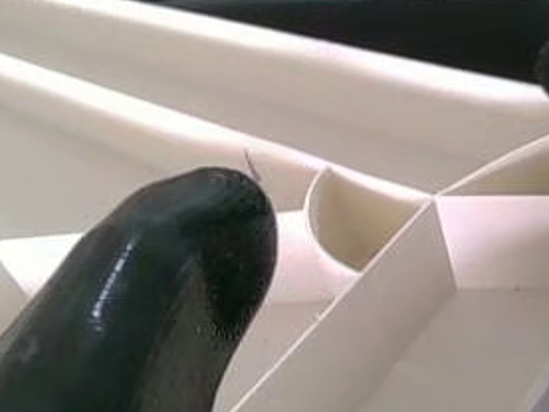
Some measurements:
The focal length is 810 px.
Seen from the camera, point 151,339 lies at a depth of 0.070 metres.
Along the camera's viewing axis, point 163,210 is 0.084 metres out.
The offset in depth of point 117,2 relative to point 395,74 is 0.126 metres.
The camera is separated from point 187,407 by 0.077 metres.
The z-distance from the camera to point 211,189 is 0.092 metres.
